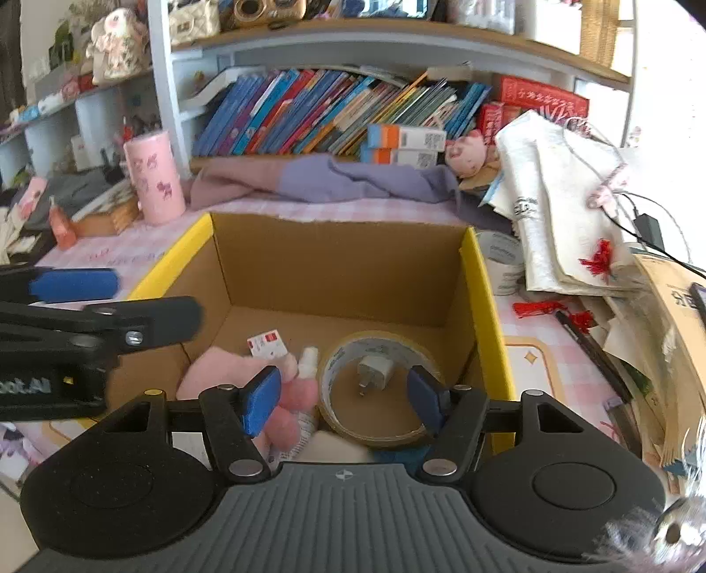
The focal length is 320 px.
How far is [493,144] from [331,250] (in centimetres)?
47.6

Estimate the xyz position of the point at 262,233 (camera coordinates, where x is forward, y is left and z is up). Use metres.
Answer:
(0.280, 0.068, 0.052)

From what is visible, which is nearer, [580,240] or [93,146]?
[580,240]

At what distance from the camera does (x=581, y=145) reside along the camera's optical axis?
15.03 inches

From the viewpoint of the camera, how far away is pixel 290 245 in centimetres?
28.4

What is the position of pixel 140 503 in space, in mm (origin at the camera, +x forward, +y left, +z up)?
(42, 35, -37)

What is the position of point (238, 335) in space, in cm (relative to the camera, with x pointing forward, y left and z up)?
(31.6, 10.2, -4.1)

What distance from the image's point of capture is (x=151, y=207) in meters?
0.490

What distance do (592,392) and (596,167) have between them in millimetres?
334

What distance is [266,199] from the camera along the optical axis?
22.04 inches

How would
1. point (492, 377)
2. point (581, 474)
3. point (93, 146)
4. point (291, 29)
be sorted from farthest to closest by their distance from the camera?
point (93, 146) → point (291, 29) → point (492, 377) → point (581, 474)

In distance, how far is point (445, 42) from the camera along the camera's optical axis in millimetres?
465

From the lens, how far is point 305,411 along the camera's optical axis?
190mm

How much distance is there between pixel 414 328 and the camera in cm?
31.7

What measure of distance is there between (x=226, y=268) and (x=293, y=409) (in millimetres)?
178

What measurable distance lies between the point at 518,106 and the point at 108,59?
2.782ft

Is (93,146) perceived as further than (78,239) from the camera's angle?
Yes

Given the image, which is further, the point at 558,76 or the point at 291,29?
the point at 558,76

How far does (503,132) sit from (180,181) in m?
0.533

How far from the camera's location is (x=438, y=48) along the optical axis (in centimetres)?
53.9

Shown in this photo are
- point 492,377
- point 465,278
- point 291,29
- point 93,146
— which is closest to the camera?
point 492,377

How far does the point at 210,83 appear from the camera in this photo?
530mm

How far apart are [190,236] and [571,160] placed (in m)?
0.497
